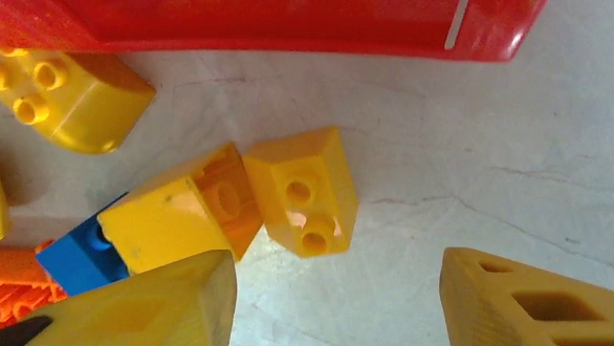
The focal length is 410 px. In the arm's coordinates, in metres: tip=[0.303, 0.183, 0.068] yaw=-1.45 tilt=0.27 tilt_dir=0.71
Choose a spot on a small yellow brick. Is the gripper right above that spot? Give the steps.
Small yellow brick: pixel (304, 191)
Spot straight below the gripper: (352, 209)
Error right in the picture ≈ -0.013 m
Error up in the picture ≈ 0.008 m
Picture right, in the arm's axes = (cos(yaw), sin(yaw)) = (cos(-1.45), sin(-1.45)) = (0.121, -0.993)
Picture up, in the arm's axes = (-sin(yaw), cos(yaw)) = (0.993, 0.121)
Move = error right · picture right + error up · picture up = -0.013 · (0.121, -0.993) + 0.008 · (0.993, 0.121) = (0.006, 0.014) m
Target = tip + move = (0.303, 0.183) + (0.006, 0.014) = (0.309, 0.197) m
Length of the move = √(0.006² + 0.014²) = 0.015 m
Lined up (within 0.02 m)? 0.015 < 0.02, so yes
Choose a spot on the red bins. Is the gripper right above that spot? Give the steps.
Red bins: pixel (262, 0)
Spot straight below the gripper: (352, 209)
Error right in the picture ≈ -0.018 m
Error up in the picture ≈ 0.060 m
Picture right, in the arm's axes = (cos(yaw), sin(yaw)) = (cos(-1.45), sin(-1.45)) = (0.121, -0.993)
Picture up, in the arm's axes = (-sin(yaw), cos(yaw)) = (0.993, 0.121)
Move = error right · picture right + error up · picture up = -0.018 · (0.121, -0.993) + 0.060 · (0.993, 0.121) = (0.057, 0.025) m
Target = tip + move = (0.303, 0.183) + (0.057, 0.025) = (0.360, 0.208) m
Length of the move = √(0.057² + 0.025²) = 0.062 m
Lined up (within 0.02 m)? 0.062 ≥ 0.02, so no
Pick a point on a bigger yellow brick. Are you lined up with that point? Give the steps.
Bigger yellow brick: pixel (178, 215)
Spot straight below the gripper: (352, 209)
Error right in the picture ≈ -0.053 m
Error up in the picture ≈ -0.003 m
Picture right, in the arm's axes = (cos(yaw), sin(yaw)) = (cos(-1.45), sin(-1.45)) = (0.121, -0.993)
Picture up, in the arm's axes = (-sin(yaw), cos(yaw)) = (0.993, 0.121)
Move = error right · picture right + error up · picture up = -0.053 · (0.121, -0.993) + (-0.003) · (0.993, 0.121) = (-0.009, 0.052) m
Target = tip + move = (0.303, 0.183) + (-0.009, 0.052) = (0.294, 0.235) m
Length of the move = √((-0.009)² + 0.052²) = 0.053 m
Lined up (within 0.02 m)? 0.053 ≥ 0.02, so no
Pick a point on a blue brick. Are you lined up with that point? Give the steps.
Blue brick: pixel (78, 257)
Spot straight below the gripper: (352, 209)
Error right in the picture ≈ -0.092 m
Error up in the picture ≈ -0.021 m
Picture right, in the arm's axes = (cos(yaw), sin(yaw)) = (cos(-1.45), sin(-1.45)) = (0.121, -0.993)
Picture up, in the arm's axes = (-sin(yaw), cos(yaw)) = (0.993, 0.121)
Move = error right · picture right + error up · picture up = -0.092 · (0.121, -0.993) + (-0.021) · (0.993, 0.121) = (-0.032, 0.089) m
Target = tip + move = (0.303, 0.183) + (-0.032, 0.089) = (0.271, 0.272) m
Length of the move = √((-0.032)² + 0.089²) = 0.095 m
Lined up (within 0.02 m)? 0.095 ≥ 0.02, so no
